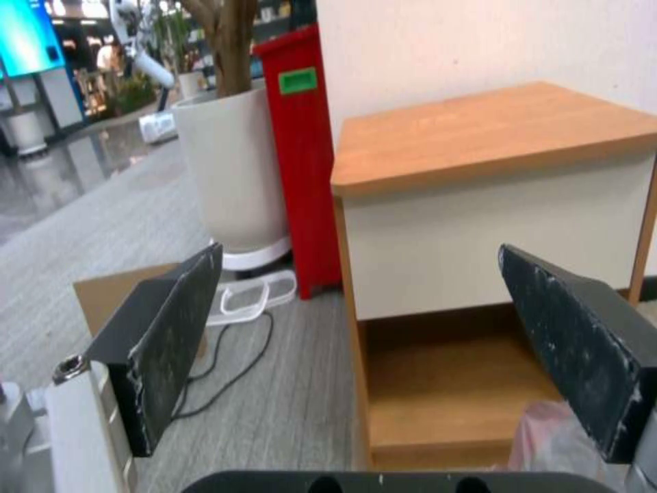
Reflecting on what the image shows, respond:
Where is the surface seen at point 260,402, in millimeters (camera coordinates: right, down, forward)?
(-161, 278, 790)

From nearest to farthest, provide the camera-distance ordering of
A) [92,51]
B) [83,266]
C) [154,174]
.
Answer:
[83,266], [154,174], [92,51]

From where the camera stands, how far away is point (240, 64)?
1.06 metres

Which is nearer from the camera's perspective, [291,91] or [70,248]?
[291,91]

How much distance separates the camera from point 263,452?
69.1 cm

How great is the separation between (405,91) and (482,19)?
0.573 feet

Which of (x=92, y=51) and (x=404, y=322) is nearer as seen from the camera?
(x=404, y=322)

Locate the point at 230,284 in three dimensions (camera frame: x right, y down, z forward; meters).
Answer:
(-0.328, 0.097, 1.128)

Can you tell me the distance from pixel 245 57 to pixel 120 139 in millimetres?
4117

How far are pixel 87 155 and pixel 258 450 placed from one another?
4.28 metres

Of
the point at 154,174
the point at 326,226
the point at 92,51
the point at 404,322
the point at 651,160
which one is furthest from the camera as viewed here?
the point at 92,51

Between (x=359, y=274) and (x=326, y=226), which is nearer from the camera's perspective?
(x=359, y=274)

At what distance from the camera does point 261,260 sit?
114.2 centimetres

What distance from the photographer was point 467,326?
758mm

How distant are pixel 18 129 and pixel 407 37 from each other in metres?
5.57

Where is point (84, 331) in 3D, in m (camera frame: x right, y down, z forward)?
(-0.840, 0.222, 1.142)

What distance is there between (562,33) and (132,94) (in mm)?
6030

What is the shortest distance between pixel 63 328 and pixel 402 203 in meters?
1.32

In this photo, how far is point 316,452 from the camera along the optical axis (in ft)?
2.20

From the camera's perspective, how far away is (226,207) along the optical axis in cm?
106.5

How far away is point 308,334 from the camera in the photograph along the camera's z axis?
3.082 feet

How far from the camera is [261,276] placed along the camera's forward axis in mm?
1167

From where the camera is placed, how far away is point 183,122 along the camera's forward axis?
3.299 feet
